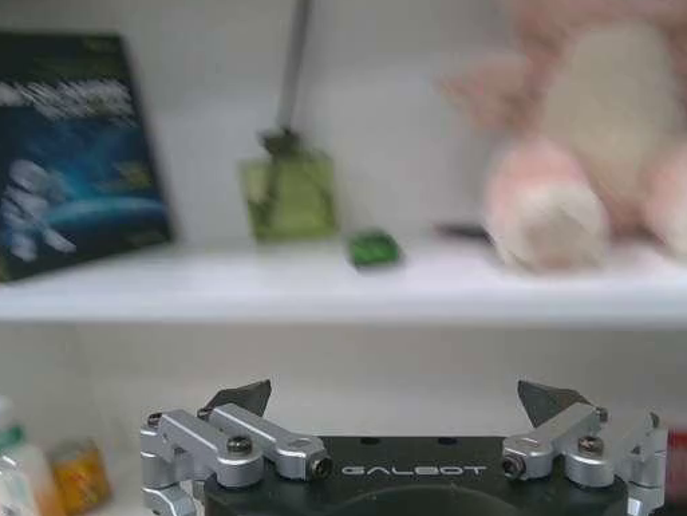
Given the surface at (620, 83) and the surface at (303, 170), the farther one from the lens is the surface at (303, 170).
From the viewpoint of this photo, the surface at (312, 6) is 6 cm away.
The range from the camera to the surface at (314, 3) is 6 cm.
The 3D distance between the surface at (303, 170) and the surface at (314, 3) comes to 2 cm.
